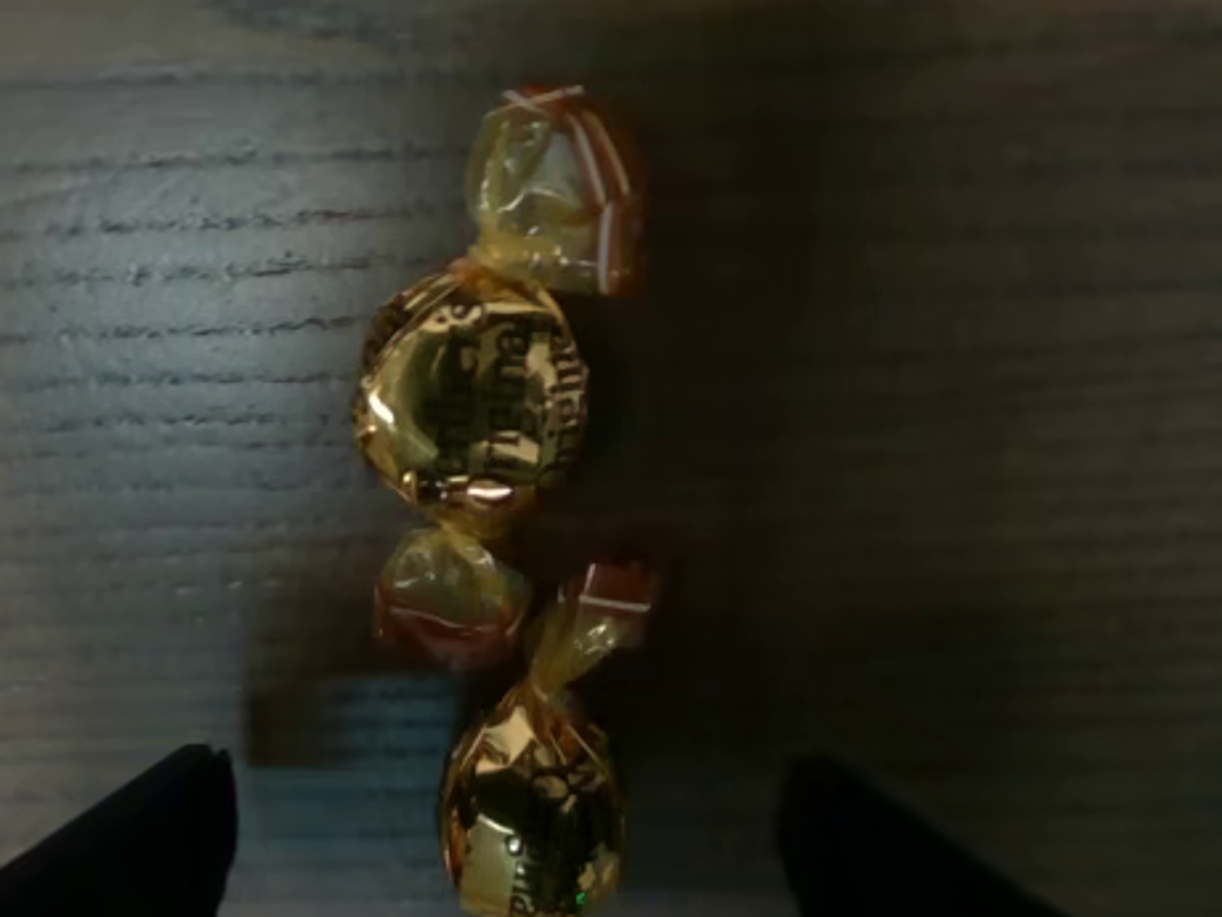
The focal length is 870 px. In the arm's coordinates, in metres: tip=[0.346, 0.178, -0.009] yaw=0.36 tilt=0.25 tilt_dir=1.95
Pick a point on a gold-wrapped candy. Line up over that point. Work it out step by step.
Gold-wrapped candy: pixel (532, 806)
Spot straight below the gripper: (521, 754)
Error right in the picture ≈ 0.002 m
Error up in the picture ≈ 0.002 m
Picture right, in the arm's axes = (cos(yaw), sin(yaw)) = (cos(0.36), sin(0.36)) = (0.936, 0.352)
Picture up, in the arm's axes = (-sin(yaw), cos(yaw)) = (-0.352, 0.936)
Move = error right * picture right + error up * picture up = 0.002 * (0.936, 0.352) + 0.002 * (-0.352, 0.936) = (0.001, 0.003) m
Goal = tip + move = (0.346, 0.178) + (0.001, 0.003) = (0.347, 0.181) m
Distance to move = sqrt(0.001^2 + 0.003^2) = 0.003 m
Lined up already (within 0.02 m)? 0.003 < 0.02, so yes
